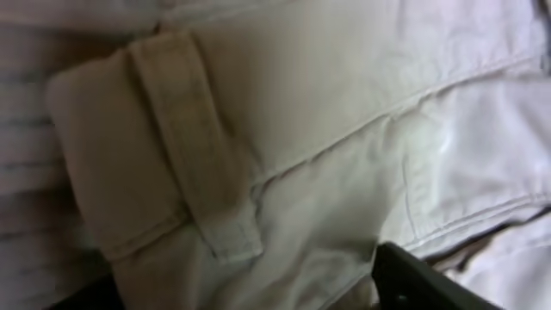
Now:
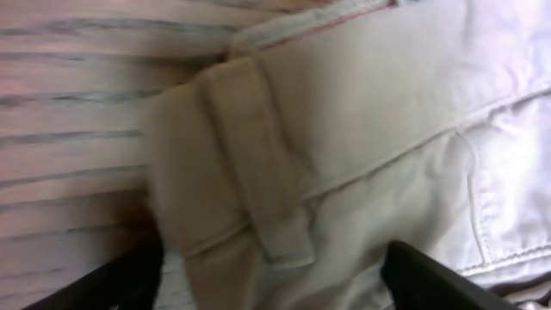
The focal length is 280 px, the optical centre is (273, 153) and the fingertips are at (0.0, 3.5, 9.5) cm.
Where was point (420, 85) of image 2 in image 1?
[361, 71]
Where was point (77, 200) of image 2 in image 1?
out of view
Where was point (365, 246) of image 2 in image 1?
[313, 233]
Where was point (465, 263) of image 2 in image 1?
[402, 241]
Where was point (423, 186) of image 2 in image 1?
[366, 170]
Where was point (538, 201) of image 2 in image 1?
[456, 180]
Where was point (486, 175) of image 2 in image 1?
[418, 159]
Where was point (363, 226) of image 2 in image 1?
[310, 212]
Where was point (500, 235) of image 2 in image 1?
[428, 213]
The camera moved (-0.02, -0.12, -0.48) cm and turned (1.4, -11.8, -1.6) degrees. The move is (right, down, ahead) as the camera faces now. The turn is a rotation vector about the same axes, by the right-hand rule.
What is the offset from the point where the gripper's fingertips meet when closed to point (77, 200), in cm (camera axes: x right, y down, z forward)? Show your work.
In image 1: out of view, so can't triangulate
Depth ≈ 8.7 cm
Right of the camera = (x - centre x) · depth / focal length = (77 - 273) · 8.7 / 280 = -6.1 cm
Down from the camera = (y - centre y) · depth / focal length = (200 - 153) · 8.7 / 280 = 1.5 cm
Offset = (right, down, depth) - fingertips = (-6.1, 1.5, 8.7) - (0.0, 3.5, 9.5) = (-6.1, -2.0, -0.8) cm
Between the fingers? no
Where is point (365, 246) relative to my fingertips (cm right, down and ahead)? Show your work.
In image 1: (313, 233)
Lens distortion: small
Corrected for the turn = (313, 233) rotated by (-1.4, 11.8, 1.6) degrees = (373, 247)
Parallax in x = 373 - 365 = 8 px, too small to triangulate
Depth ≈ 9.0 cm
Right of the camera = (x - centre x) · depth / focal length = (365 - 273) · 9.0 / 280 = 3.0 cm
Down from the camera = (y - centre y) · depth / focal length = (246 - 153) · 9.0 / 280 = 3.0 cm
Offset = (right, down, depth) - fingertips = (3.0, 3.0, 9.0) - (0.0, 3.5, 9.5) = (3.0, -0.5, -0.5) cm
Between the fingers? maybe
